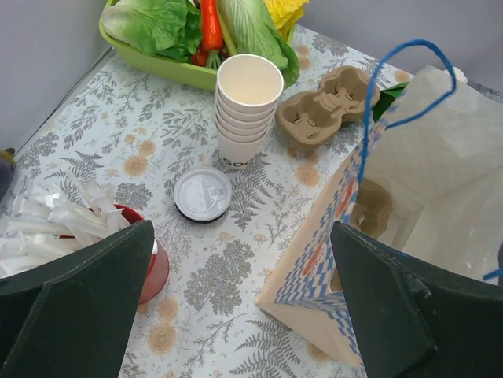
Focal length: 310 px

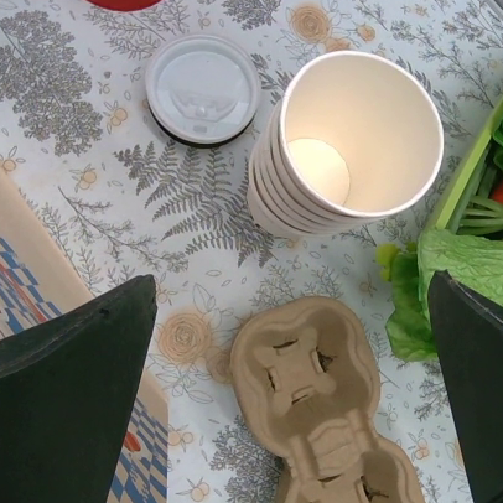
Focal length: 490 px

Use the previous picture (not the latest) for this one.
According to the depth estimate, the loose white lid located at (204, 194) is 51.0 centimetres from the camera.
